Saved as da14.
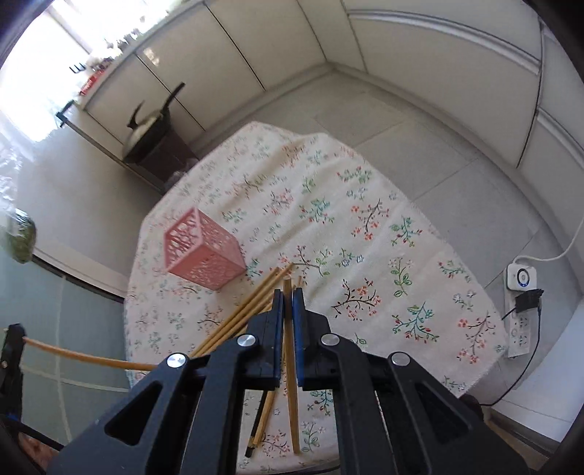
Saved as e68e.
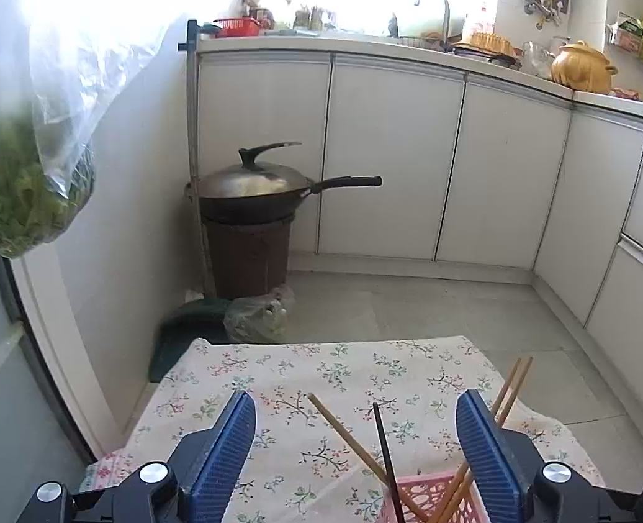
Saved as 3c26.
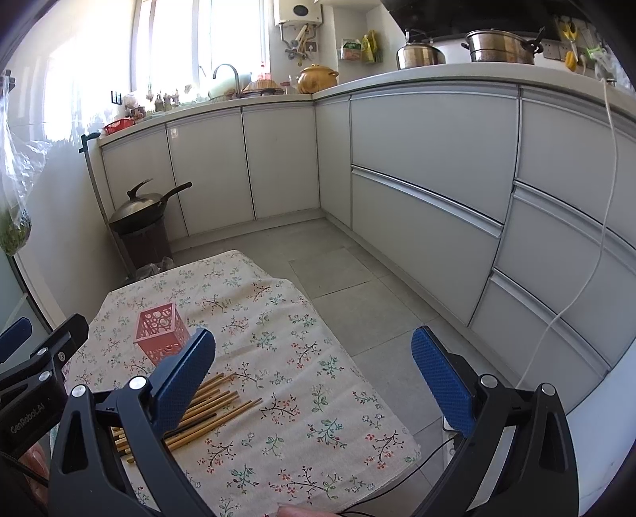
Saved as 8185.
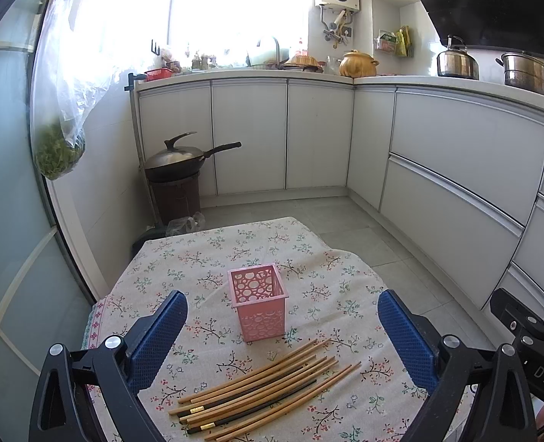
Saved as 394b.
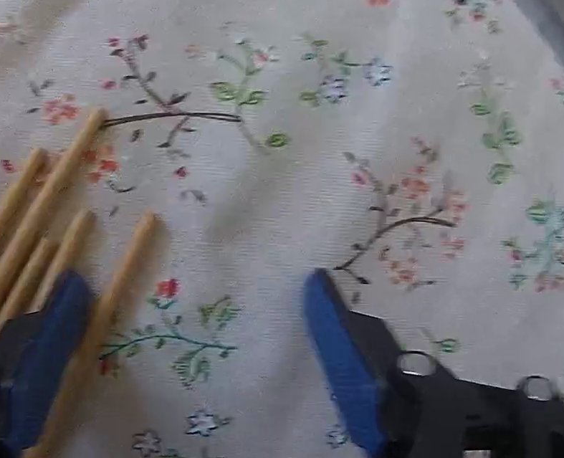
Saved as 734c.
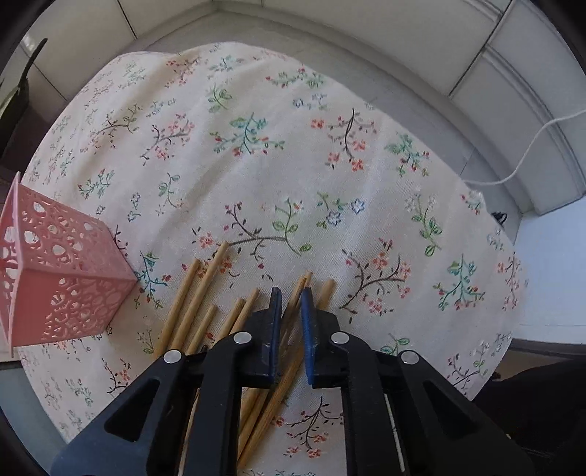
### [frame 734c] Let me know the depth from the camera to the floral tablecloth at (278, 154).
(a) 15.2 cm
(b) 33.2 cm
a

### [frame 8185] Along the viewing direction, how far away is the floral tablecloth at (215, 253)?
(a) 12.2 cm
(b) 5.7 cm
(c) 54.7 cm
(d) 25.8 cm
c

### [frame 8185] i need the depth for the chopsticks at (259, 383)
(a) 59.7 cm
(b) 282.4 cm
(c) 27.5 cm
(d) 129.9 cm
c

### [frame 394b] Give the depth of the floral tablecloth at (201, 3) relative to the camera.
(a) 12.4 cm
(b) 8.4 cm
a

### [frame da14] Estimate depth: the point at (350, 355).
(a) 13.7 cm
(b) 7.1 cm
b

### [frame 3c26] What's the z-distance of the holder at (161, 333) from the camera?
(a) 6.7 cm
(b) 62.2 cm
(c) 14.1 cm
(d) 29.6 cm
d

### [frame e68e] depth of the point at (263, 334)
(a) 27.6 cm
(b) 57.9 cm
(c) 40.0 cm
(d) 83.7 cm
d

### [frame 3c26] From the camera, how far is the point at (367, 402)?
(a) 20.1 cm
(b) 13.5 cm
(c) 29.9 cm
c

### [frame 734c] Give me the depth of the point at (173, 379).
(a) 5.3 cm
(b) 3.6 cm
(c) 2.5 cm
a

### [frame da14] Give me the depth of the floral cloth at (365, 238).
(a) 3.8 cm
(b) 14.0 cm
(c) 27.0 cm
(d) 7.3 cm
c

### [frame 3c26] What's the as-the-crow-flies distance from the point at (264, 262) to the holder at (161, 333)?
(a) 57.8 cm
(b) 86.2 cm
b

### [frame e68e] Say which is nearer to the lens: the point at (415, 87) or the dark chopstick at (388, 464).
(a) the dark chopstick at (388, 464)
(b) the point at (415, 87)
a

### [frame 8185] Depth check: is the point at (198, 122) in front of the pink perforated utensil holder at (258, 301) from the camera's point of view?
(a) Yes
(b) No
b

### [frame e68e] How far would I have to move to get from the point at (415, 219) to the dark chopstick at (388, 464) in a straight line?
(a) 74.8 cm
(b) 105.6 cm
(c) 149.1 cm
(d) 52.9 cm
b

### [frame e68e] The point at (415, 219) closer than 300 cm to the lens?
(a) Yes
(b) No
a

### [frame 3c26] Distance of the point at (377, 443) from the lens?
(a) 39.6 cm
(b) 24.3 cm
b

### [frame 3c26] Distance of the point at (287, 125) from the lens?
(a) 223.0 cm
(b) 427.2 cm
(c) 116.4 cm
c

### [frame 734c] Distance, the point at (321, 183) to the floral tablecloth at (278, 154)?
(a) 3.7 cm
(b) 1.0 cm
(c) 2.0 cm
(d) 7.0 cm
a

